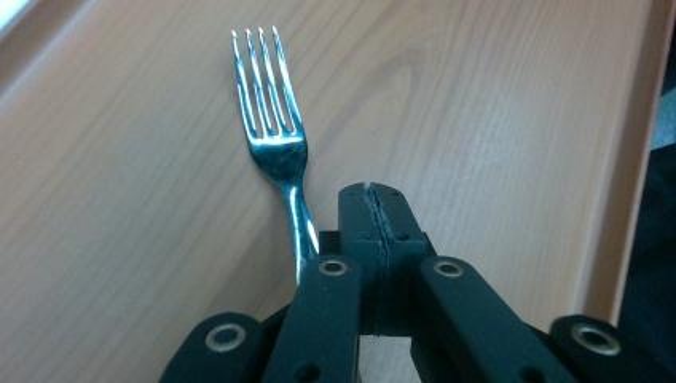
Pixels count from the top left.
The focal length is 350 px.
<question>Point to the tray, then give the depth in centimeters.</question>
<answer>493,120, 17 centimeters</answer>
